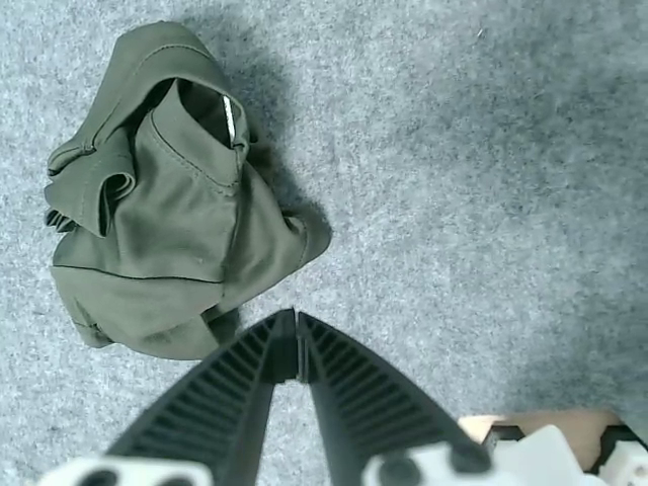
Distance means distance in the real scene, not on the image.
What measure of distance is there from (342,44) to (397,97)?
0.040 metres

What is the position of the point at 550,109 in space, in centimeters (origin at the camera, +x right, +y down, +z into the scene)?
(10.9, -6.4, 22.0)

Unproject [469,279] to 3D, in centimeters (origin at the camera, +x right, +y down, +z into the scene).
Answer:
(7.6, 1.9, 23.7)

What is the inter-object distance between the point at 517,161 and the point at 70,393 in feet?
1.026

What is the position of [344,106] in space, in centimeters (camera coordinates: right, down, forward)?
(1.2, -7.3, 24.3)

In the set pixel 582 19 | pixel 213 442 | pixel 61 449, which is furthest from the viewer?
pixel 61 449

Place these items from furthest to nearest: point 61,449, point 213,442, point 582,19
point 61,449 > point 582,19 > point 213,442

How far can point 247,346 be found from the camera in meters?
0.114

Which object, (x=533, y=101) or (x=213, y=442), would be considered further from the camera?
(x=533, y=101)

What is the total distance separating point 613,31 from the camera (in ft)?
0.688

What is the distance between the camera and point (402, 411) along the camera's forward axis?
9.0cm

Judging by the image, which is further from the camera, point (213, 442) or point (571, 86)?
point (571, 86)

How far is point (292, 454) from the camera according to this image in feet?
0.902

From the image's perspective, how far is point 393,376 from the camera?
3.91 inches

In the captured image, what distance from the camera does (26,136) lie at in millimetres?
295

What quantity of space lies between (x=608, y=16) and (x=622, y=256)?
112mm

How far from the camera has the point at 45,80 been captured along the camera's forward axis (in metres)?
0.287

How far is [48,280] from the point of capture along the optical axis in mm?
304

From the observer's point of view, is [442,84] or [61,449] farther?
[61,449]

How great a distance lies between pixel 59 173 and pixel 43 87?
0.088 m

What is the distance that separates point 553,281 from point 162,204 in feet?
0.642

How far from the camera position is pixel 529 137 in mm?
223

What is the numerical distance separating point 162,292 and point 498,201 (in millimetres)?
173
